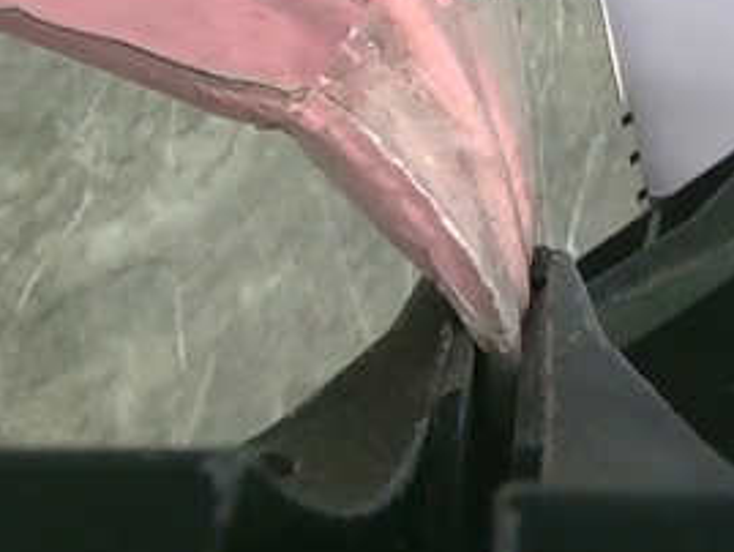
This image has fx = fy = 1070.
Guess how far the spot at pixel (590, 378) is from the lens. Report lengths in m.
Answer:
Estimated at 0.096m.
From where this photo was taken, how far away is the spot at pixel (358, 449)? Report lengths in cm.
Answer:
It's roughly 8.2cm from the lens.
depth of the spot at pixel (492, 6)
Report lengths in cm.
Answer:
It's roughly 12.0cm from the lens.
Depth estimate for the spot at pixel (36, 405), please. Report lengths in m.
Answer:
Its depth is about 0.360m.
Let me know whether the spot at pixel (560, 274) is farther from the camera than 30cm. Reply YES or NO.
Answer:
NO
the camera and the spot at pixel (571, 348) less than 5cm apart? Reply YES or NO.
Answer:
NO
